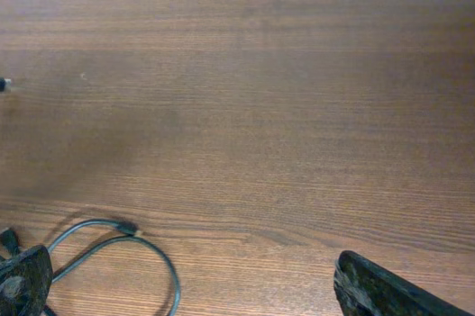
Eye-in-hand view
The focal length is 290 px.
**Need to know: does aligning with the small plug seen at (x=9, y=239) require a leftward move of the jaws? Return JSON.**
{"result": true}

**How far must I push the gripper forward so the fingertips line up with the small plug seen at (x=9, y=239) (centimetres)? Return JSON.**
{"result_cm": 20.0}

